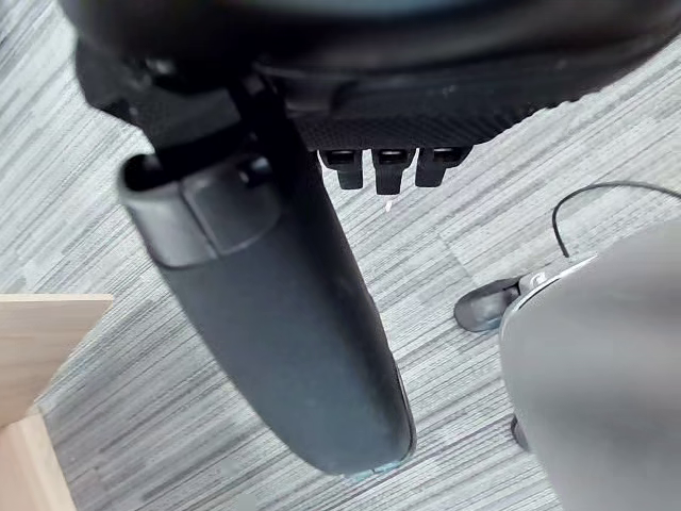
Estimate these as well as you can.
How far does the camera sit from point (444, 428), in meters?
Approximately 0.562 meters.

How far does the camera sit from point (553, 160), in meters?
Approximately 0.562 meters.

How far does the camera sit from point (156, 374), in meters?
Approximately 0.706 meters.

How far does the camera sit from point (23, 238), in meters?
Approximately 0.849 meters.

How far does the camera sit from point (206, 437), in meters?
Approximately 0.662 meters.

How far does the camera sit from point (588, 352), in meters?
Approximately 0.135 meters.

